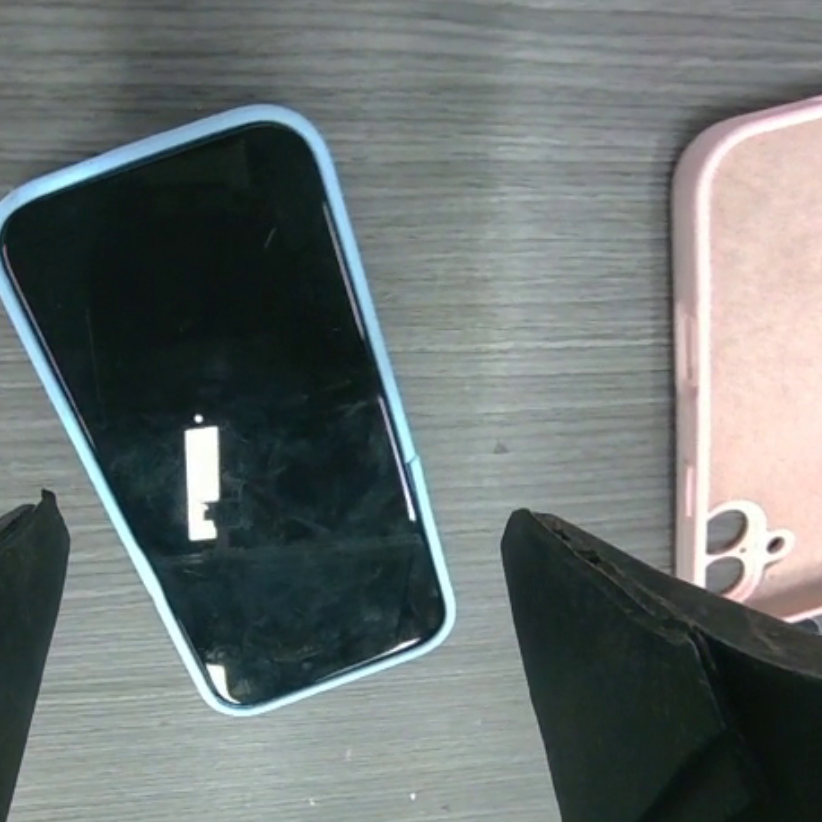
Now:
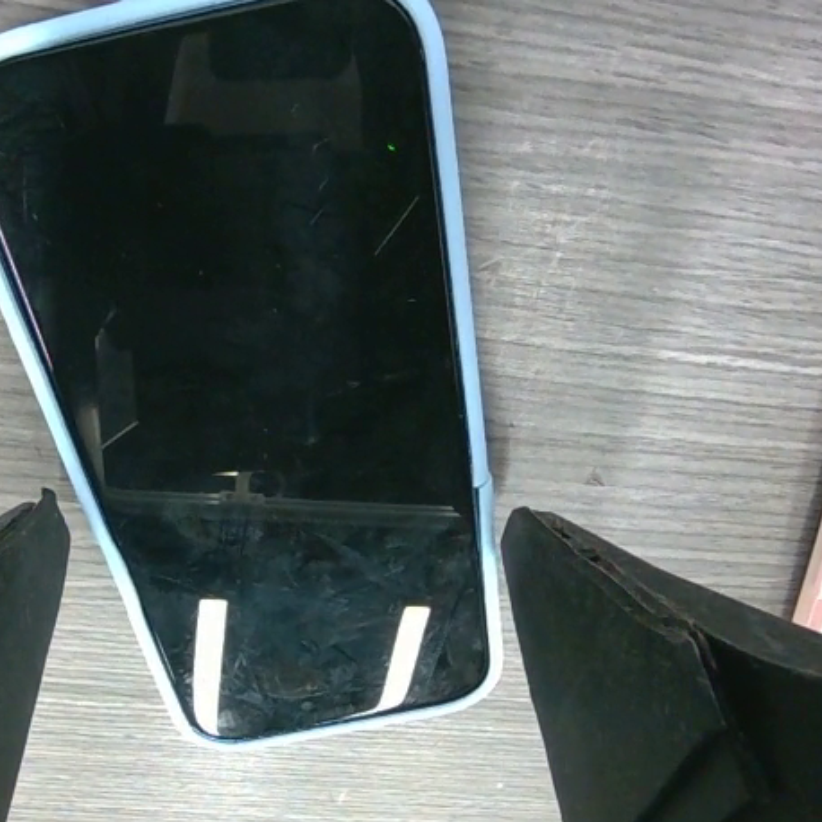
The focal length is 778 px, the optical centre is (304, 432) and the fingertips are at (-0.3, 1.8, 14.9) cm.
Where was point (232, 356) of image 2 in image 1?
[210, 388]
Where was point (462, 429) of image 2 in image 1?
[390, 423]
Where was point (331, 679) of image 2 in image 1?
[322, 639]
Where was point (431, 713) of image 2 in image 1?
[405, 658]
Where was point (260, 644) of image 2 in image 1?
[262, 617]
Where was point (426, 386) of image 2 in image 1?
[358, 392]
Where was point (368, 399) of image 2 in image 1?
[317, 406]
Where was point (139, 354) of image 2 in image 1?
[142, 395]
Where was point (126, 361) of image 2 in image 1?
[134, 402]
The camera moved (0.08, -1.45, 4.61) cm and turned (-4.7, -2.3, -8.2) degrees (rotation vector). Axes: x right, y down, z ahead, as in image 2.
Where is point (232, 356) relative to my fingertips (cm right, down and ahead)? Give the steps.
Same point in image 1: (210, 388)
Lens distortion: small
Without the rotation = (210, 388) rotated by (4.7, 2.3, 8.2) degrees = (253, 313)
Disparity in y = 313 − 356 = -43 px
Pixels from centre = 313 − 432 = -119 px
Depth = (focal length × move down − pixels from centre × move ahead) / disparity = (778 × (-1.45) − (-119) × 4.61) / (-43) = (-1128.1 − (-548.59)) / (-43) = -579.51 / (-43) = 13.5 cm
Right of the camera = (x − centre x) × depth / focal length = (232 − 304) × 13.5 / 778 = -1.2 cm
Down from the camera = (y − centre y) × depth / focal length = (356 − 432) × 13.5 / 778 = -1.3 cm
From the fingertips = (right, down, depth) − fingertips = (-1.2, -1.3, 13.5) − (-0.3, 1.8, 14.9) = (-0.9, -3.1, -1.4) cm
Would the fingertips close on that exact spot? no
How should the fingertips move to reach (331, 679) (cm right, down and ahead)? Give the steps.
Same point in image 1: (322, 639)
Lens distortion: small
Without the rotation = (322, 639) rotated by (4.7, 2.3, 8.2) degrees = (328, 575)
Disparity in y = 575 − 679 = -104 px
Pixels from centre = 575 − 432 = 143 px
Depth = (focal length × move down − pixels from centre × move ahead) / disparity = (778 × (-1.45) − 143 × 4.61) / (-104) = (-1128.1 − 659.23) / (-104) = -1787.33 / (-104) = 17.2 cm
Right of the camera = (x − centre x) × depth / focal length = (331 − 304) × 17.2 / 778 = 0.6 cm
Down from the camera = (y − centre y) × depth / focal length = (679 − 432) × 17.2 / 778 = 5.5 cm
From the fingertips = (right, down, depth) − fingertips = (0.6, 5.5, 17.2) − (-0.3, 1.8, 14.9) = (0.9, 3.7, 2.3) cm
Would the fingertips close on that exact spot? no
